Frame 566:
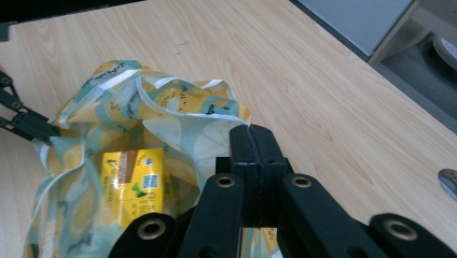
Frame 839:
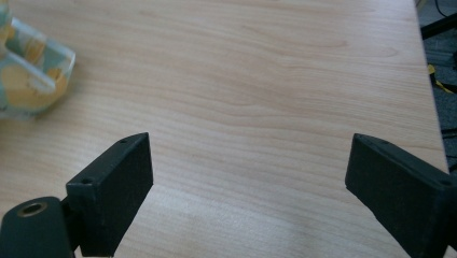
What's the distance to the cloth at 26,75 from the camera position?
16.9 centimetres

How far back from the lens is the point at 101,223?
6.3 centimetres

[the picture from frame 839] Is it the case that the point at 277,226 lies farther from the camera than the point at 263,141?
no

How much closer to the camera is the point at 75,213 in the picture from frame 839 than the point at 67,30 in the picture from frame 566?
32.1 centimetres

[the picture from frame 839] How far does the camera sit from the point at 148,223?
13.5 centimetres

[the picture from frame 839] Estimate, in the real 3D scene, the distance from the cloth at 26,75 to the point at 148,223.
14.1 centimetres

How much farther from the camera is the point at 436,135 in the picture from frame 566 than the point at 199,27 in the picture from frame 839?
11.7 centimetres

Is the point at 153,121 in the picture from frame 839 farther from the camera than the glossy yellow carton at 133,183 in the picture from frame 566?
yes

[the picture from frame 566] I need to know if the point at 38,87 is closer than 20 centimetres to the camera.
no

